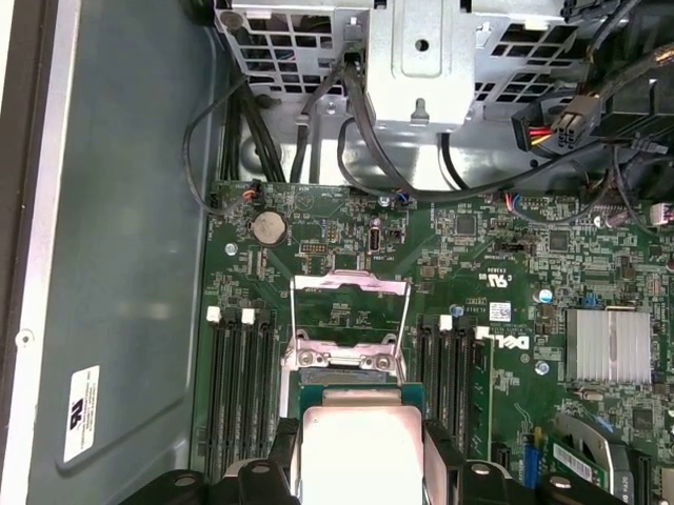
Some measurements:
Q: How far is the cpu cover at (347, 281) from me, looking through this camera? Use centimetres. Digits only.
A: 20.7
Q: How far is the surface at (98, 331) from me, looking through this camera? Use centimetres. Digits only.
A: 15.3
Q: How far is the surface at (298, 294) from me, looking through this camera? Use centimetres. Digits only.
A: 25.9
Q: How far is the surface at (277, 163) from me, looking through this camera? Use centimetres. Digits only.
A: 27.9
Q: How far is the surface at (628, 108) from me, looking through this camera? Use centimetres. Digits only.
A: 18.8
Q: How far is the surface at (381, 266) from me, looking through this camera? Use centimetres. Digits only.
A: 26.0
